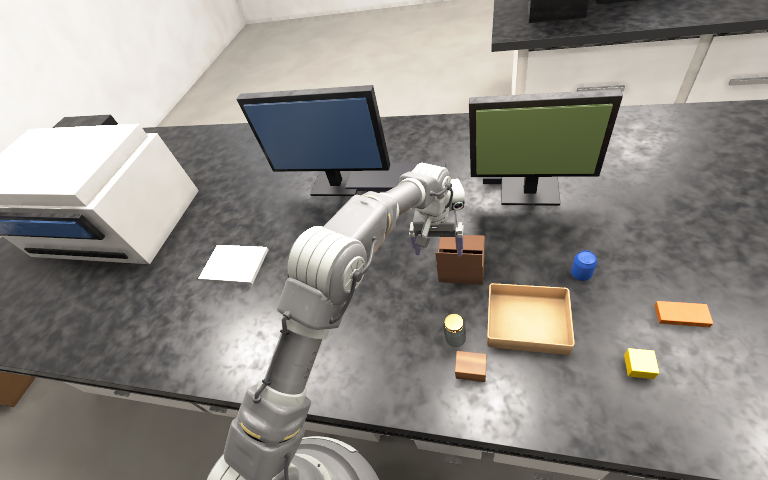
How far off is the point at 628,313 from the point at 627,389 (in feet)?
0.728

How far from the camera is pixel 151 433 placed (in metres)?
2.041

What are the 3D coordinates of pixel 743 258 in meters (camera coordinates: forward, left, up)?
(1.183, -1.048, -0.054)

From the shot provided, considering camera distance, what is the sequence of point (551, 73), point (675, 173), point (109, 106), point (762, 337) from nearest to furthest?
1. point (762, 337)
2. point (675, 173)
3. point (551, 73)
4. point (109, 106)

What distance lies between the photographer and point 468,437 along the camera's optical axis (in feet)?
3.326

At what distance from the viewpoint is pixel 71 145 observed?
1566mm

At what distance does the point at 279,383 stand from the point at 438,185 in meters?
0.467

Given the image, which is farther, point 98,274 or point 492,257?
point 98,274

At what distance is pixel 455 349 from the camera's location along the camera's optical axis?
45.87 inches

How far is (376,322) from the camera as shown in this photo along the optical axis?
1267 mm

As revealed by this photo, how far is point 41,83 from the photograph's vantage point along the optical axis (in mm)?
3032

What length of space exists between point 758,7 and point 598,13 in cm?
71.0

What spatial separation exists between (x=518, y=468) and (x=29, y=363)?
1.871m

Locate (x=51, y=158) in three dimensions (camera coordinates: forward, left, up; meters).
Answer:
(1.528, 1.252, 0.307)

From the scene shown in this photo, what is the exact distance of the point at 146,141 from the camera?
63.06 inches

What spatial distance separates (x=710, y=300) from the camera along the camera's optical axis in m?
1.122

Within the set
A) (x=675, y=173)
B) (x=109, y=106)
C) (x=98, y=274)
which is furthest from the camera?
(x=109, y=106)

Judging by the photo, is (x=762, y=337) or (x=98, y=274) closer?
(x=762, y=337)

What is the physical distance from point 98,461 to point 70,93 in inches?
110.32

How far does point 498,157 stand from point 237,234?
41.10 inches

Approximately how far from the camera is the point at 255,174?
1.871m

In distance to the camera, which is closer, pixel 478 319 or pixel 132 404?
pixel 478 319

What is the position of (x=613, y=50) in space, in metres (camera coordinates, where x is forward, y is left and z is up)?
(2.278, -1.288, 1.064)
